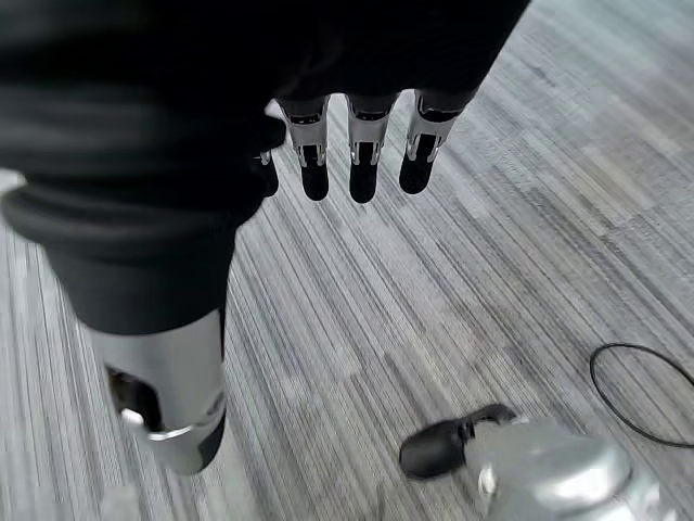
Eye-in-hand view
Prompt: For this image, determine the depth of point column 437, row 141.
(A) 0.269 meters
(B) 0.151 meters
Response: (B)

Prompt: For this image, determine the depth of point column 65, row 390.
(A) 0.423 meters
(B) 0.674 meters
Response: (B)

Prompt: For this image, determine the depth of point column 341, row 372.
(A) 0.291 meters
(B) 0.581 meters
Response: (B)

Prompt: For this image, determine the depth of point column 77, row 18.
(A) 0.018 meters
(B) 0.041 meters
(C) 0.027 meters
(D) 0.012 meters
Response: (B)

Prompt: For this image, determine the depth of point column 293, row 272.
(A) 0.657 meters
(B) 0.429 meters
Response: (A)

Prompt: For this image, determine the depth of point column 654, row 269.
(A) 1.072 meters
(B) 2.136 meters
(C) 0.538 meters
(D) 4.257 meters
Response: (C)

